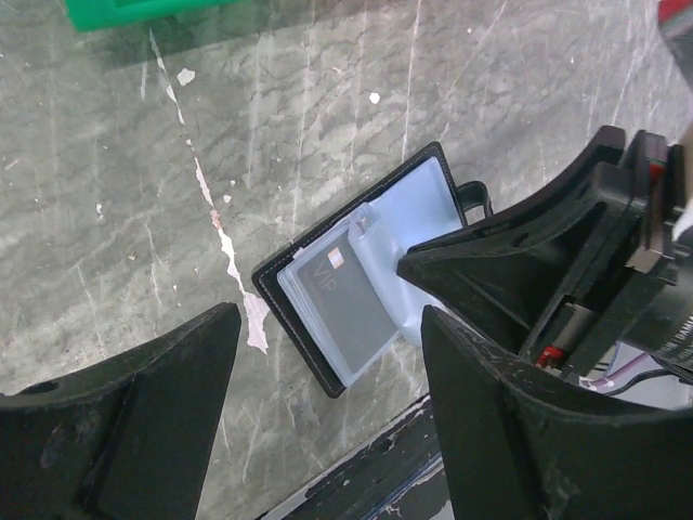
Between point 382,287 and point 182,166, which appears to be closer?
point 182,166

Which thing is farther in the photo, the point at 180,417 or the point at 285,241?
the point at 285,241

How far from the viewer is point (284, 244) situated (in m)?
0.244

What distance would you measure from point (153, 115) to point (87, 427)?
6.45 inches

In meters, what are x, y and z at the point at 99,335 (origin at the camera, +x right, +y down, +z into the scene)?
(-0.116, 0.034, 0.198)

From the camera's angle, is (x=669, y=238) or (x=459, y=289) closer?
(x=669, y=238)

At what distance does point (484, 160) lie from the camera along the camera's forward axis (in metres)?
0.325

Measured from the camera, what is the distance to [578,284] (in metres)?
0.169

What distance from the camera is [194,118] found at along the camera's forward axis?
0.205 m

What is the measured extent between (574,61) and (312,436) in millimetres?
378

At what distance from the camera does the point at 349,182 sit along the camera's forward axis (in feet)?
0.855

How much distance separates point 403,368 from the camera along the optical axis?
0.316 metres

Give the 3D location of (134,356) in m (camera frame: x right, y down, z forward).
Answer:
(-0.049, 0.022, 0.098)

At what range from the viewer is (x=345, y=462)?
0.300 m

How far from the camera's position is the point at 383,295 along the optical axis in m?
0.277

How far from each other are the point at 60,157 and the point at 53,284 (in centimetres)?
5.5

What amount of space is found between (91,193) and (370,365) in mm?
201
